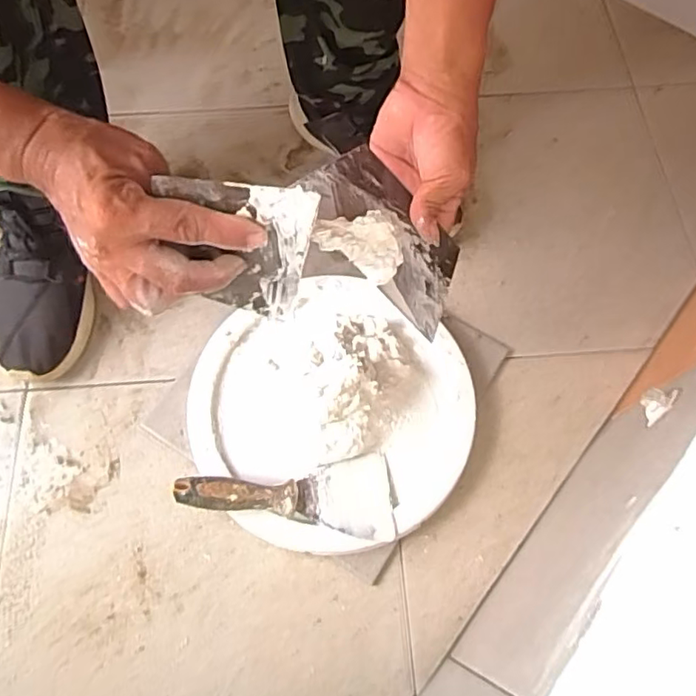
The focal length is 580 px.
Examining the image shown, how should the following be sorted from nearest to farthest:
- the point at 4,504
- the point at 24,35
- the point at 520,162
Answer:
the point at 24,35, the point at 4,504, the point at 520,162

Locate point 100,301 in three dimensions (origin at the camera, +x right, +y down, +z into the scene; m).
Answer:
(-0.298, -0.056, 0.699)

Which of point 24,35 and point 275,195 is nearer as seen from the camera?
point 275,195

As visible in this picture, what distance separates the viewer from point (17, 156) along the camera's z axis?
0.340 metres

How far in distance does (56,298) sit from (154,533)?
0.921 ft

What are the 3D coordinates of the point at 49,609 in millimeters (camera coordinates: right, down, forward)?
(-295, 258, 572)

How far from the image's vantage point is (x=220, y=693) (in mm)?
541

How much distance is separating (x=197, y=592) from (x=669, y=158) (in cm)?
81.0

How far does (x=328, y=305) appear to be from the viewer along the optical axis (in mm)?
668

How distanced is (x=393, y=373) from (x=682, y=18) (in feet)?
2.465

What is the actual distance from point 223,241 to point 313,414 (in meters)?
0.292

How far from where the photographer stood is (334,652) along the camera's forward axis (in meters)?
0.558

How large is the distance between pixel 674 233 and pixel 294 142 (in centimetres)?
51.6

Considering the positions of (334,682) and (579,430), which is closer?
(334,682)

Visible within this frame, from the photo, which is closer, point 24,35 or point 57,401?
point 24,35

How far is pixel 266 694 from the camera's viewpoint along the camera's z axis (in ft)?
1.783

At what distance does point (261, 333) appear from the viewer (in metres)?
0.661

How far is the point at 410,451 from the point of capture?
610mm

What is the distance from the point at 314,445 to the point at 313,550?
0.336ft

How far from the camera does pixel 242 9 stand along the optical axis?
93.3 cm

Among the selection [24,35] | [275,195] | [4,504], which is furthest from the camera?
[4,504]

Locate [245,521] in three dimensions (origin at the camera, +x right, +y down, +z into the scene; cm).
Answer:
(-10.3, 17.6, 58.8)

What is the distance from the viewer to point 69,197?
336 mm
